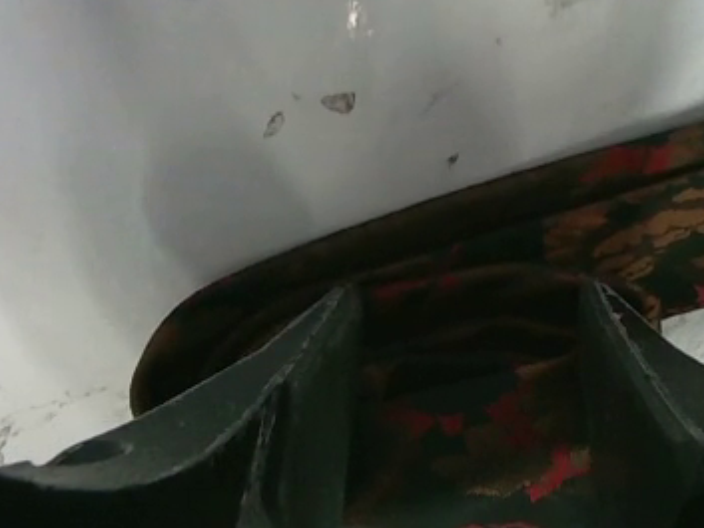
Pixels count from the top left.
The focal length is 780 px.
Operator: what's the real distance point (108, 142) to point (2, 373)
Robot: It's about 0.064m.
Operator: Can you tell if point (108, 142) is closer to the camera than point (2, 373)? Write 1 for yes and 0 for no.
Robot: 1
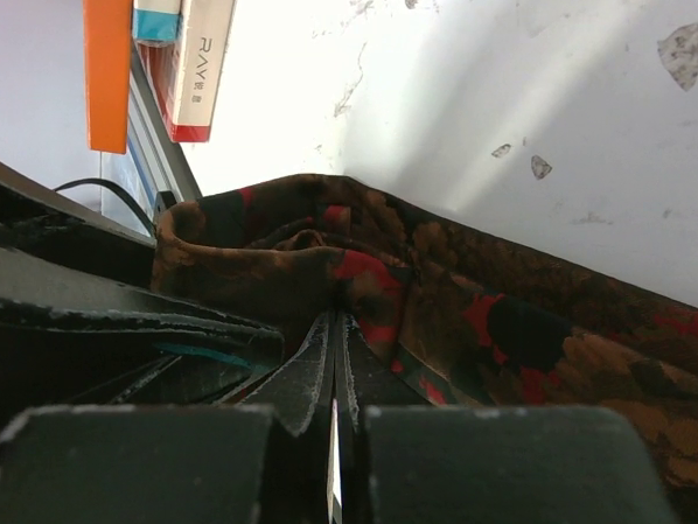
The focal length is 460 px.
Operator: what's the real distance point (344, 211) to point (619, 168)
Robot: It's about 0.090m.
Operator: Can you tell if point (344, 211) is closer to the camera than point (621, 151)? Write 1 for yes and 0 for no.
Robot: 0
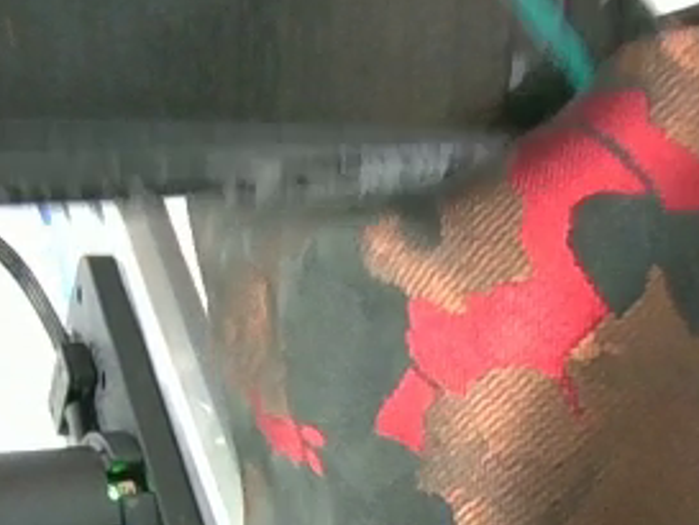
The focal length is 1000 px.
Operator: what's the real distance the roll seen at (554, 398) to point (198, 98)
Robot: It's about 0.037m.
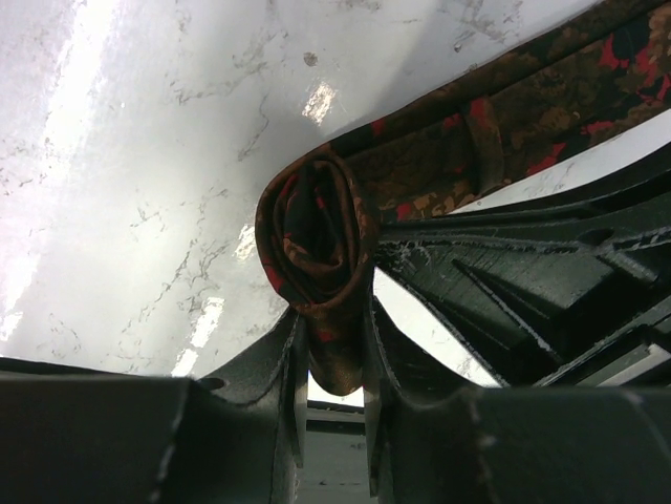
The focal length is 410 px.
Operator: what's the real distance the tight coil seen at (320, 225) to point (435, 354)
Robot: It's about 0.177m.
